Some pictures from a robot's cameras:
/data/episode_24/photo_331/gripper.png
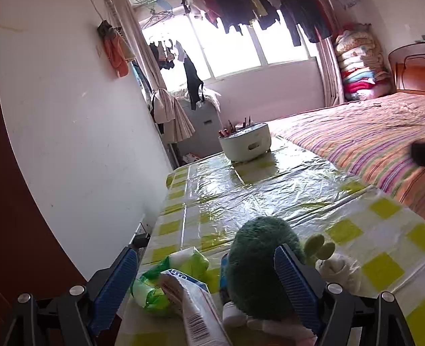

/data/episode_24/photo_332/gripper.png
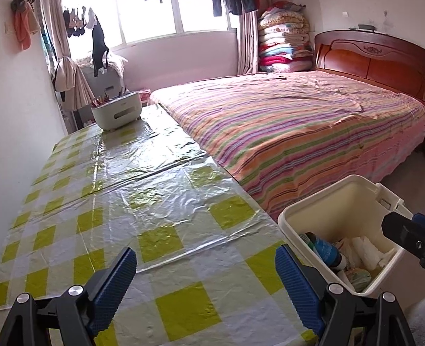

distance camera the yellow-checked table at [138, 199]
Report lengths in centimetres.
35.5

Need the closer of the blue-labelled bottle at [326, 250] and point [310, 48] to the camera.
blue-labelled bottle at [326, 250]

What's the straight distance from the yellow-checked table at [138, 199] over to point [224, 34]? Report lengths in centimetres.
310.3

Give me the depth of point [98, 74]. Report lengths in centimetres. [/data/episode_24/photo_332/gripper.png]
166.5

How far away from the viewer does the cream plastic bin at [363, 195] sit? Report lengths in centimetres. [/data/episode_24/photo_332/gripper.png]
31.5

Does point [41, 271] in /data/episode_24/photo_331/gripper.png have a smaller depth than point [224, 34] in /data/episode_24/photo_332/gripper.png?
yes

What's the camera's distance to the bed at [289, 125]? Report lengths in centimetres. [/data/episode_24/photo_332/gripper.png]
54.2

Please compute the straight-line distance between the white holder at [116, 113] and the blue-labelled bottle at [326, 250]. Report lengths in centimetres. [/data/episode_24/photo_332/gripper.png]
81.6

